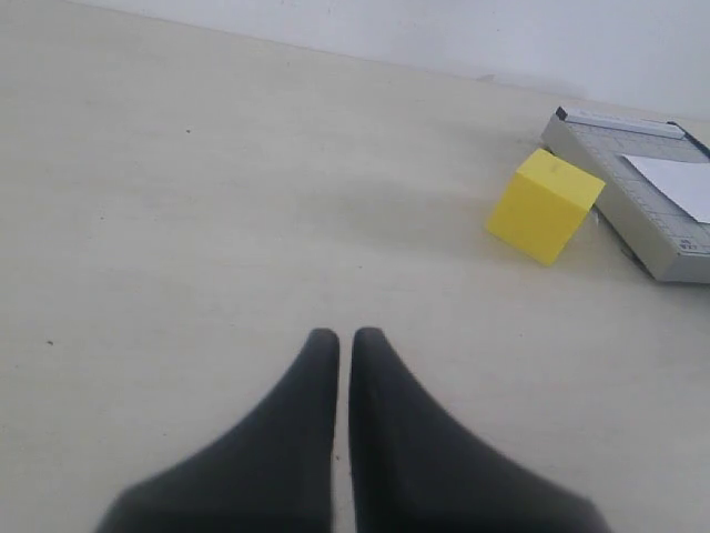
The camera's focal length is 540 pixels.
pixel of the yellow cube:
(x=544, y=207)
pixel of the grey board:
(x=655, y=248)
